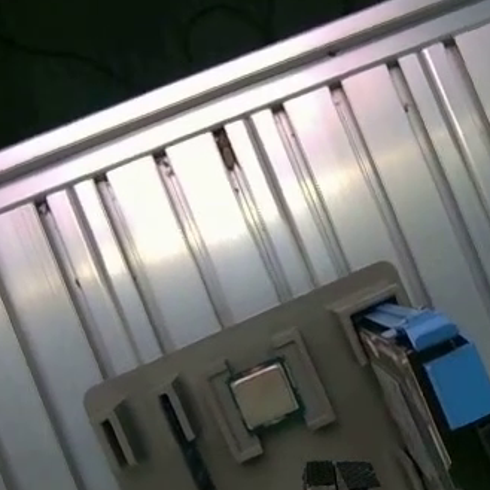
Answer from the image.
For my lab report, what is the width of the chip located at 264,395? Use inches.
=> 1.3
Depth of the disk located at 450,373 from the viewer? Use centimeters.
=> 21.3
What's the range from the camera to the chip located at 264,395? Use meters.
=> 0.347
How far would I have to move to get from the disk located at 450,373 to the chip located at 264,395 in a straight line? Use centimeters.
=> 15.9
